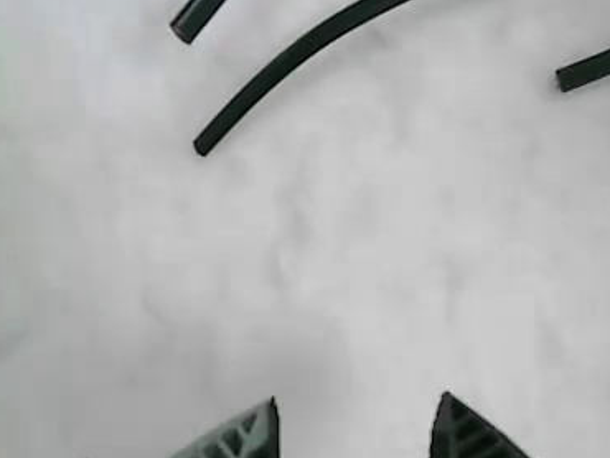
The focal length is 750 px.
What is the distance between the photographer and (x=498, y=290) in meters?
0.143

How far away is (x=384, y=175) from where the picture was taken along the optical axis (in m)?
0.146

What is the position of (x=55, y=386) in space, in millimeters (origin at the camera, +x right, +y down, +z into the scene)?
(-52, 33, 154)

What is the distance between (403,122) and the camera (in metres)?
0.146

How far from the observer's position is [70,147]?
0.511 ft

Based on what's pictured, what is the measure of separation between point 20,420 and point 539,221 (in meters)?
0.112

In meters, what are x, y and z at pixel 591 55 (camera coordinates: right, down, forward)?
(0.053, -0.032, 0.142)

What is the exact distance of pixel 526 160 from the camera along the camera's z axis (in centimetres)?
14.3

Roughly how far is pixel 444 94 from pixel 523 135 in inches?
0.66

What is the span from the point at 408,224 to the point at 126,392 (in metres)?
0.066

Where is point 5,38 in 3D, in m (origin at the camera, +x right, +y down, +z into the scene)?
(-0.062, -0.039, 0.159)

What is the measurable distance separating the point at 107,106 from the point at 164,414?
64 millimetres

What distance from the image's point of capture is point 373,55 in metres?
0.147

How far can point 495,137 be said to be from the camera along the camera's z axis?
0.144 m

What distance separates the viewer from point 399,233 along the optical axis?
14.6 cm

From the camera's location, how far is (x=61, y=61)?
0.514ft

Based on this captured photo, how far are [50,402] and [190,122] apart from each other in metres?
0.065

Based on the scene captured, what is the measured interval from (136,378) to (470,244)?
7.2cm
